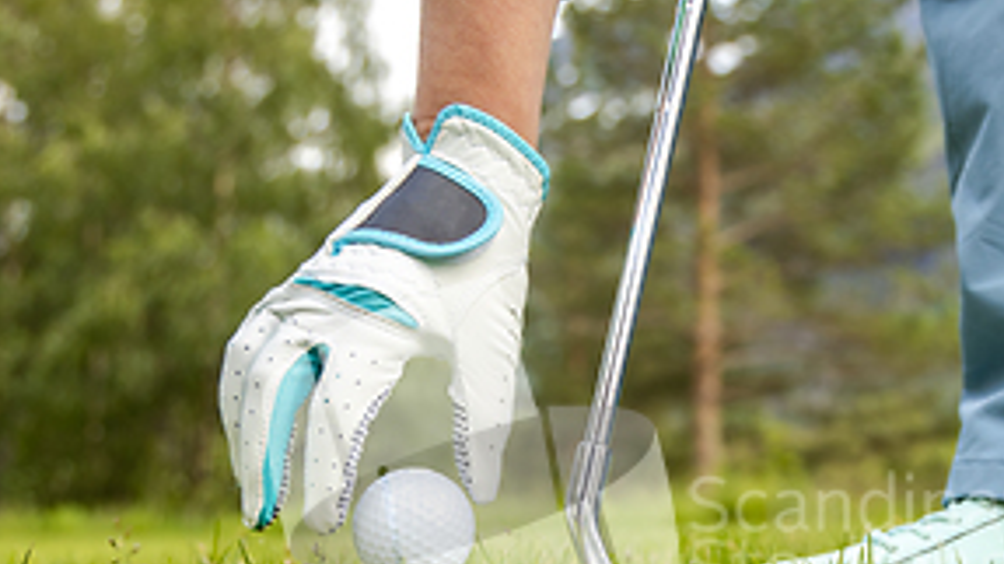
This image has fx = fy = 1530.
Input: Can the hand, opened 0.05 m, get around the white golf glove @ x=390, y=320? Reply YES or NO.
Output: NO.
Input: What is the Euclidean distance between the white golf ball @ x=414, y=527 and the sneaker @ x=988, y=555 (metres)?
Output: Roughly 0.234 m.
